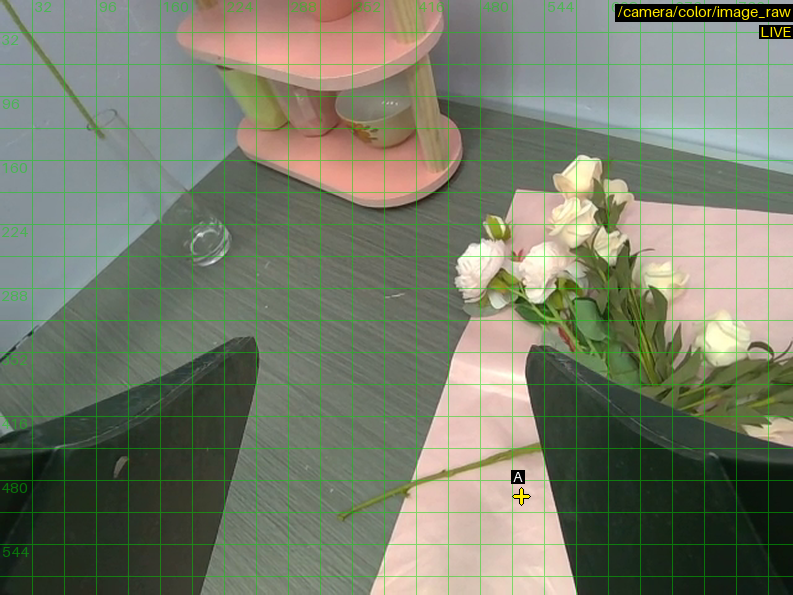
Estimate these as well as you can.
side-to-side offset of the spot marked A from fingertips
Should be 4.0 inches right.
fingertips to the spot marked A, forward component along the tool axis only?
Approx. 1.8 inches.
